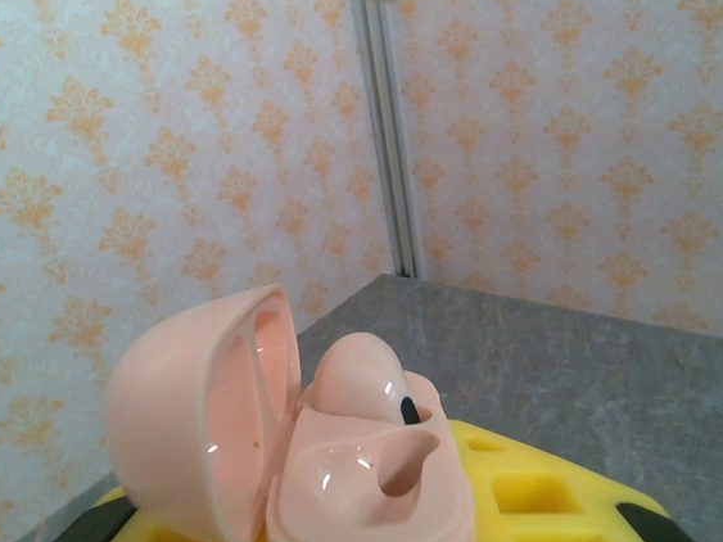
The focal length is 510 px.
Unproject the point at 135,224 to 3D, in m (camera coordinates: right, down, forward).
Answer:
(-0.229, -0.048, 0.512)

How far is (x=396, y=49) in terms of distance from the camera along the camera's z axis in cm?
71.4

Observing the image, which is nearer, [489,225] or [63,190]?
[63,190]

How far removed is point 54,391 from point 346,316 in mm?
373

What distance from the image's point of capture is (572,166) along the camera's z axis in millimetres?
633

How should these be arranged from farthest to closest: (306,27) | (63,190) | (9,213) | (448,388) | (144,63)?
(306,27) → (448,388) → (144,63) → (63,190) → (9,213)

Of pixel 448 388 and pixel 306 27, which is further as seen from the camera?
pixel 306 27

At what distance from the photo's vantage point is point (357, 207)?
0.772 meters

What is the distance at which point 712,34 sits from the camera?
490 millimetres

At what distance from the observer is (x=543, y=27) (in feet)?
1.912

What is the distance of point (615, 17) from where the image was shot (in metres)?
0.534

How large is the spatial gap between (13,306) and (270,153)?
320 millimetres

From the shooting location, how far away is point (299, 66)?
64.3 centimetres

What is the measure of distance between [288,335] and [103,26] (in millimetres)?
499

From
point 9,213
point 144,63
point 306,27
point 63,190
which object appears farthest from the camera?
point 306,27

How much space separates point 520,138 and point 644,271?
0.233 metres

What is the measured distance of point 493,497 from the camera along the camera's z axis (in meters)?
0.062

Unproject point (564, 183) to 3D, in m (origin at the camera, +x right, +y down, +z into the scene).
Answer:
(0.264, -0.115, 0.648)

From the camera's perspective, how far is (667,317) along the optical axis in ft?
2.101

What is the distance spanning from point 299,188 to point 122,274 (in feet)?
0.841

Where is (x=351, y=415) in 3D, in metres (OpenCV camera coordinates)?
(-0.001, 0.020, 0.070)

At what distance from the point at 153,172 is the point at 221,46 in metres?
0.162

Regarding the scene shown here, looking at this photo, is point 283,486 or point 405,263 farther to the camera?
point 405,263
